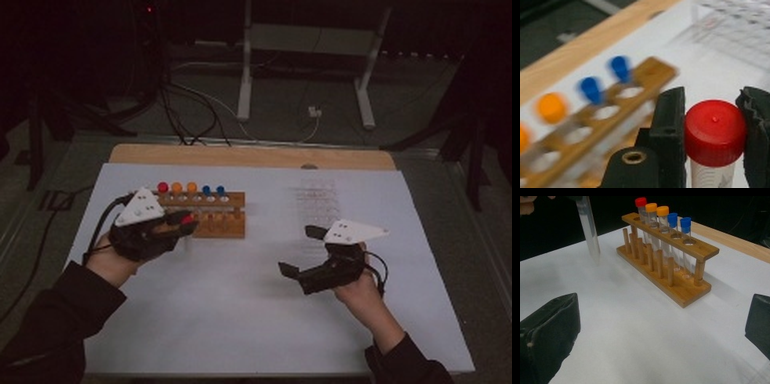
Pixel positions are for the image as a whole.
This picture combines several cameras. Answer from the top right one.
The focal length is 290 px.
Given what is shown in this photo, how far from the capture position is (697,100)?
353 mm

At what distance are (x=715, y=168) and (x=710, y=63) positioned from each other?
1.066 ft

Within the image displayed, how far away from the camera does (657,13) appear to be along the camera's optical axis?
548 millimetres

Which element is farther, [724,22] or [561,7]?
[561,7]

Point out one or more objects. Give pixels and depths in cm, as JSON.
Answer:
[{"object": "red-capped tube", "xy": [713, 169], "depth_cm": 8.8}]

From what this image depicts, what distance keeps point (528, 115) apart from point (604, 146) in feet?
0.563

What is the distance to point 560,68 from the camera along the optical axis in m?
0.480

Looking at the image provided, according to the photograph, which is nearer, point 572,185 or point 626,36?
point 572,185

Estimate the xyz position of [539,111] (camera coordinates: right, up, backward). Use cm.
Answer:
(-7.0, -1.2, -20.6)

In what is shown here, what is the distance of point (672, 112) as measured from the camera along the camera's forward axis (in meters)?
0.086

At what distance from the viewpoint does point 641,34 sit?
0.476 meters

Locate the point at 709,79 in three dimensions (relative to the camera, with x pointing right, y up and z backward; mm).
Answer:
(86, 19, -376)

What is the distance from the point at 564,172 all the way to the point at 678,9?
0.372m

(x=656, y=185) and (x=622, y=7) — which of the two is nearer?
(x=656, y=185)

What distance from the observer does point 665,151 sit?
0.249ft

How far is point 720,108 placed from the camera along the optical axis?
0.092 meters

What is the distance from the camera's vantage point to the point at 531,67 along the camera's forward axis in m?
0.494
